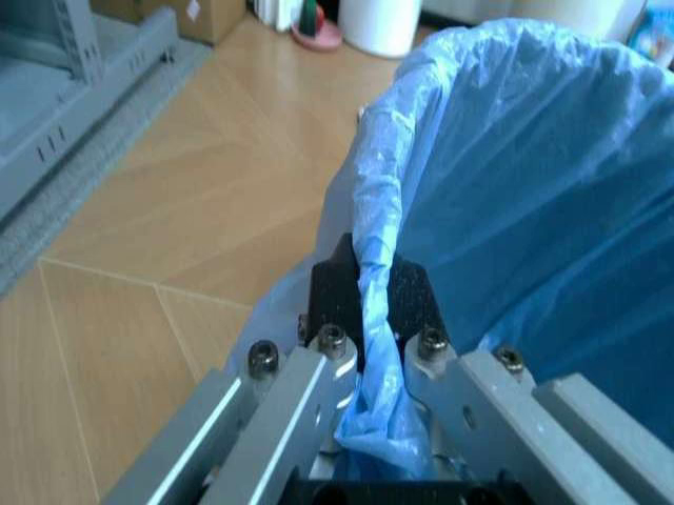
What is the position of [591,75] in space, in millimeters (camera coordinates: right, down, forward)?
(114, -60, 151)

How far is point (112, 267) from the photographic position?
1.905 ft

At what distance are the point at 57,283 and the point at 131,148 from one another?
0.316m

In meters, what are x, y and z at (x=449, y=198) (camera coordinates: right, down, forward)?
(0.062, -0.023, 0.185)

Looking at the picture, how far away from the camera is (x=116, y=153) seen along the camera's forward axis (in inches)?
29.82

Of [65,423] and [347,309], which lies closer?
[347,309]

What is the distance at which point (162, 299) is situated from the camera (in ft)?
1.846

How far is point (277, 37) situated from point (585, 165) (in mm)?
1363

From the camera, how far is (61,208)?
0.631 meters

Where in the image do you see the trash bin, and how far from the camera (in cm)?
(527,200), 18.2 cm

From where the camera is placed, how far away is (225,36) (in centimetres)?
124.5

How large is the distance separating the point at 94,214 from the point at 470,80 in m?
0.713

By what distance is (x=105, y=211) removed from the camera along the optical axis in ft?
2.132

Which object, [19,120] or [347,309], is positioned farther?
[19,120]

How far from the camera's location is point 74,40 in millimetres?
692

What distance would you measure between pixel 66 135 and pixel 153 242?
0.847ft

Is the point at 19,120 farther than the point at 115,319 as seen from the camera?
Yes

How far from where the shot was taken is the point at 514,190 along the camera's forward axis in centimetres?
18.1
